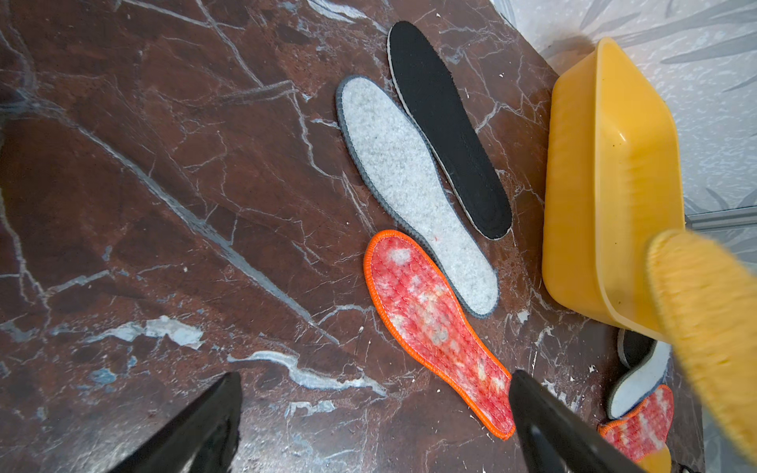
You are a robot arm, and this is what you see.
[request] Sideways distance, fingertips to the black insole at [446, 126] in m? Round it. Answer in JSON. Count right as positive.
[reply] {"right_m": 0.08}
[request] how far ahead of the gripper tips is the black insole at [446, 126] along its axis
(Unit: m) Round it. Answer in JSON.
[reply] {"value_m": 0.24}
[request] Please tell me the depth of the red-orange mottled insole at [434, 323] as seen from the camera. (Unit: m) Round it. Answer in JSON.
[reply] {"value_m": 0.25}
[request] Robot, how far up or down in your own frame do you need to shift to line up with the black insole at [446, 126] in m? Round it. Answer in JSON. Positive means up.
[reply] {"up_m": 0.06}
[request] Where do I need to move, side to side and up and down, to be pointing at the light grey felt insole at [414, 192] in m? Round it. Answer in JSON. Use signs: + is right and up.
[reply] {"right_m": 0.04, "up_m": 0.01}
